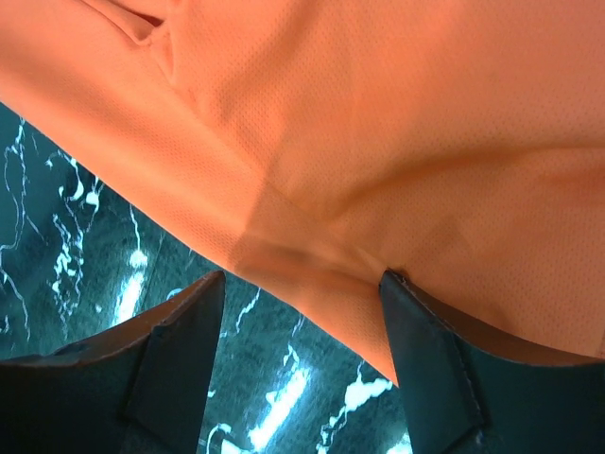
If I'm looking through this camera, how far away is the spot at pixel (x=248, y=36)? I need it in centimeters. Around 12.3 centimeters.
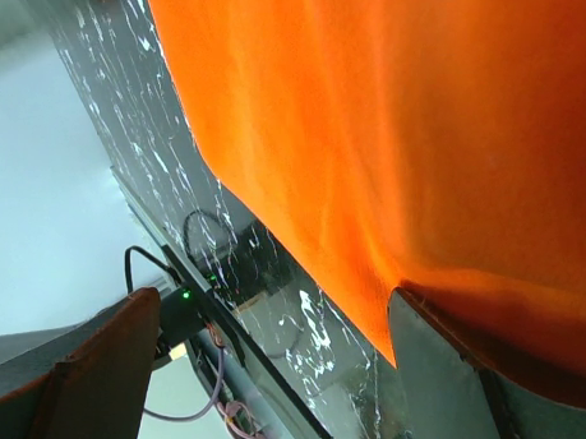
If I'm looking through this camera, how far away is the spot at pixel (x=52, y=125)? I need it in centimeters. Around 71.2 centimeters.
